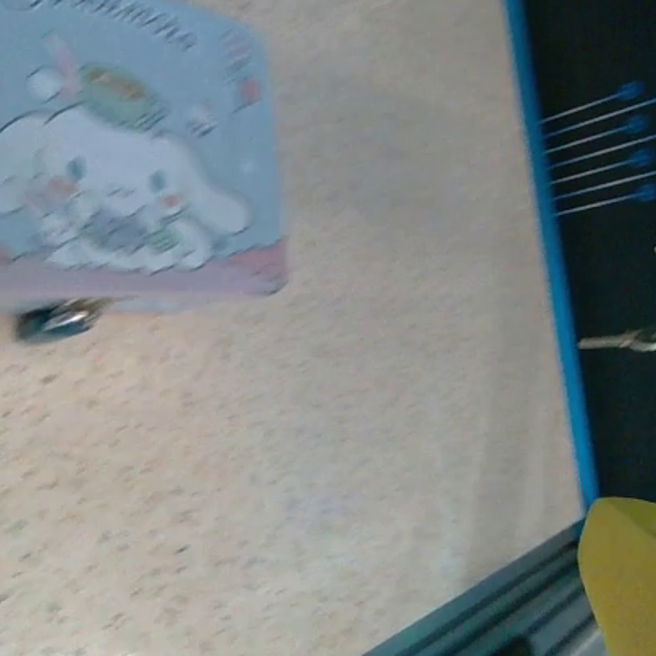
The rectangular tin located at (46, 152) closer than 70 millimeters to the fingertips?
no
